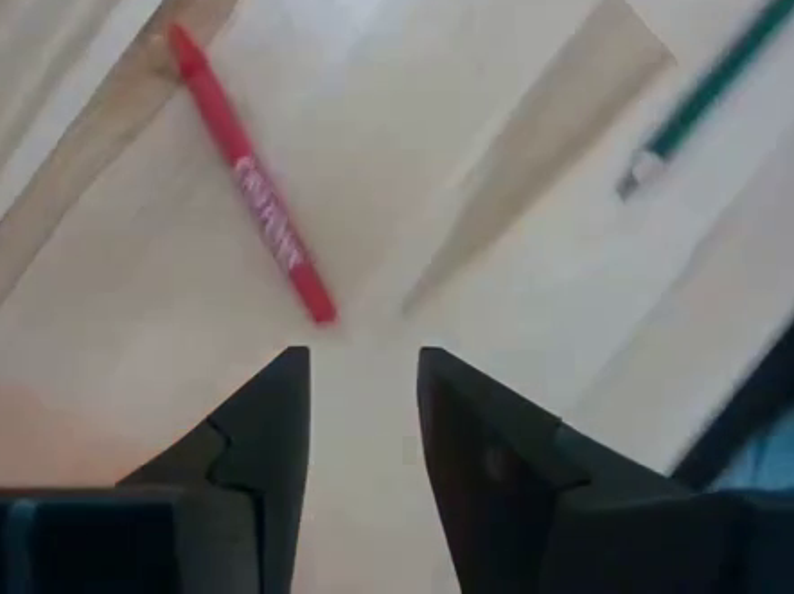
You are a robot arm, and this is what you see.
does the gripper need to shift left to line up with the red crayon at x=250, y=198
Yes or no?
Yes
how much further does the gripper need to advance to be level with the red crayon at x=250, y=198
Around 6.4 cm forward.
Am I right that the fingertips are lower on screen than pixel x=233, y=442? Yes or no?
No.
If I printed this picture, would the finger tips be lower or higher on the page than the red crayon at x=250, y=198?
The finger tips are lower in the picture.
